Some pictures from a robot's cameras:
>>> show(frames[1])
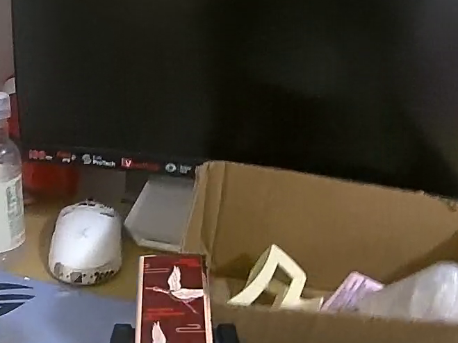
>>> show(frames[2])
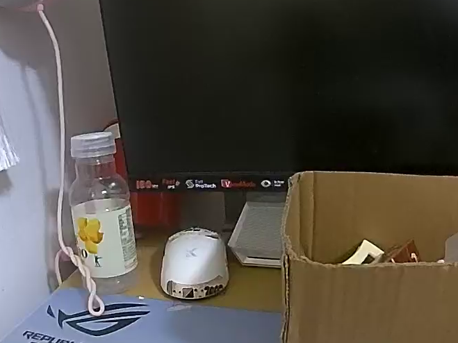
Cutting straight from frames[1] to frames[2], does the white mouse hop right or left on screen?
Right.
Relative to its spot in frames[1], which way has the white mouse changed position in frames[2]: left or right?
Right.
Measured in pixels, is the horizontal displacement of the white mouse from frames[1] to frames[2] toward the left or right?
Right.
